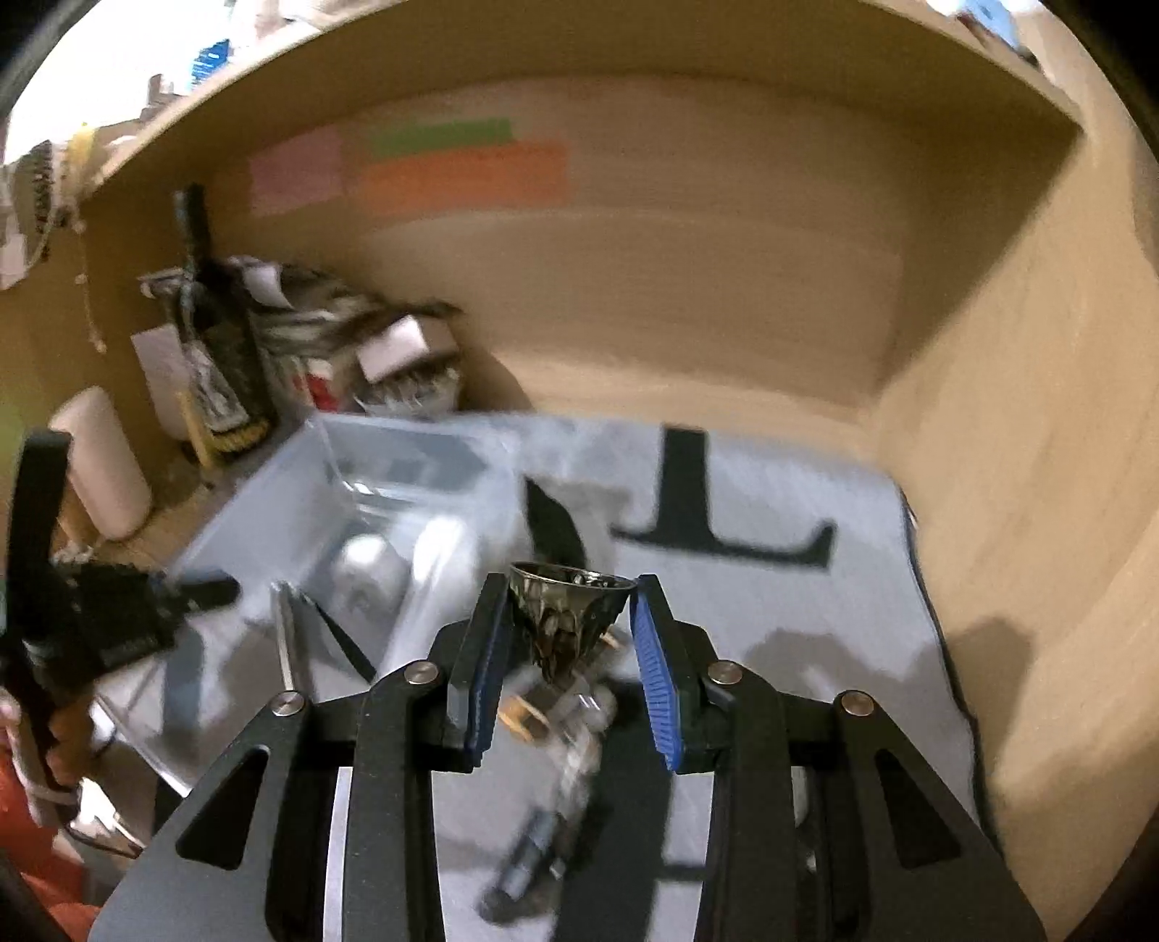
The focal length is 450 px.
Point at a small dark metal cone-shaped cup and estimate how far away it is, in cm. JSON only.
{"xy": [566, 609], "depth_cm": 10.5}
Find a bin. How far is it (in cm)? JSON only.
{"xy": [406, 464], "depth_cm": 30.2}
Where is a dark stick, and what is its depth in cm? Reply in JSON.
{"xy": [533, 863], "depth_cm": 13.1}
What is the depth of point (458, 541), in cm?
24.7
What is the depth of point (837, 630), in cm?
23.7
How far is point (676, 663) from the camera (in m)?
0.08
